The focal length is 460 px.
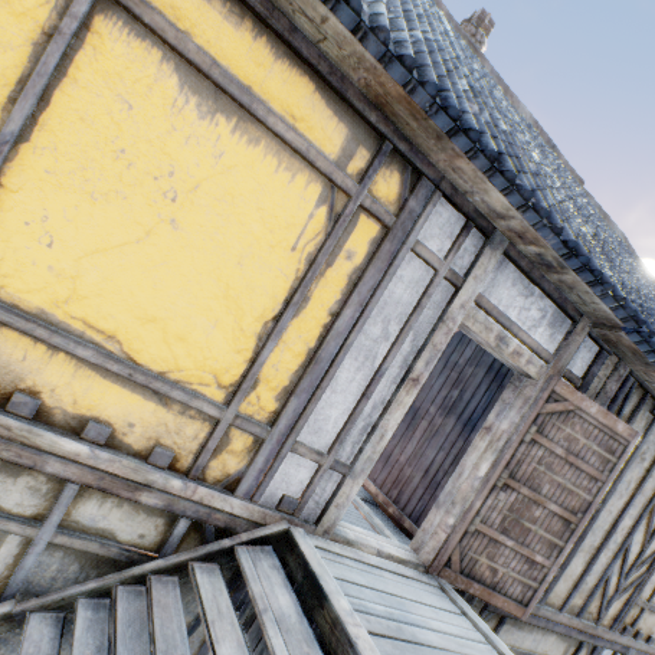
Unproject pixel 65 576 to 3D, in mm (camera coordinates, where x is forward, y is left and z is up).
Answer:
(2914, 1741, -1663)

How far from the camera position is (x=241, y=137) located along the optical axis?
293 centimetres

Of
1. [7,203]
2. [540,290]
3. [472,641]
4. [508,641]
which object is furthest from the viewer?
[508,641]

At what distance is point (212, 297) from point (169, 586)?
1.94 meters

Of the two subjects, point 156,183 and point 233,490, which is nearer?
point 156,183

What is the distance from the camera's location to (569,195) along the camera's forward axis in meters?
5.43

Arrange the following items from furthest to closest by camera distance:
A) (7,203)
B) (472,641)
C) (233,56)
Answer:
(472,641), (233,56), (7,203)

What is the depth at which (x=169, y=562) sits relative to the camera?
9.94 ft

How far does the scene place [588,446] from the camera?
171 inches

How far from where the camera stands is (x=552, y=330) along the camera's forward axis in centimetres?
430

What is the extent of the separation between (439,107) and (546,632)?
597 cm

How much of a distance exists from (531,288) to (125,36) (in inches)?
135

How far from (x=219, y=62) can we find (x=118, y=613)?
131 inches

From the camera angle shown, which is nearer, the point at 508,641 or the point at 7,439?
the point at 7,439

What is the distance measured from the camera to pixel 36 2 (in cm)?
245

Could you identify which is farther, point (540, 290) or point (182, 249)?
point (540, 290)

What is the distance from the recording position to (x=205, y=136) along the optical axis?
2.85 m

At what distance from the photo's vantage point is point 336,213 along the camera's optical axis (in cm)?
326

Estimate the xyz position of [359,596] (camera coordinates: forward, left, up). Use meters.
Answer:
(2.97, -0.22, -1.84)

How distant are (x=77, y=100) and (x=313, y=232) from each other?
1488 mm

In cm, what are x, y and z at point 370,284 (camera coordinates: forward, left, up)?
(342, -32, 30)

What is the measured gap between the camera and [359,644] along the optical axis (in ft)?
7.72

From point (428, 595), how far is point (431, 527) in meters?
0.79
